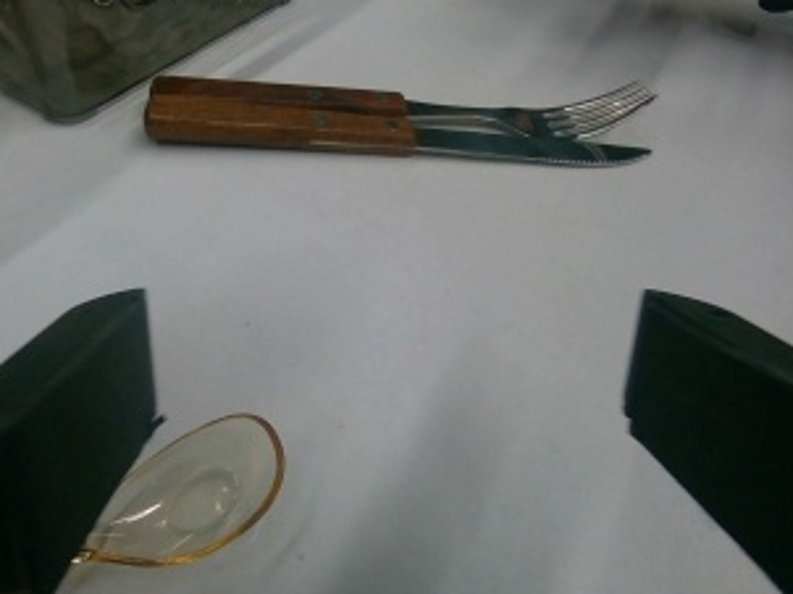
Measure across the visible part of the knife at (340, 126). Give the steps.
True span ≈ 20.3 cm
Edges: (148, 109), (645, 155)
Span in the image = √((645 - 148)² + (155 - 109)²) = 499 px
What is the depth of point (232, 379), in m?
0.15
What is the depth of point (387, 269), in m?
0.18
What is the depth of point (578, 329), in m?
0.18
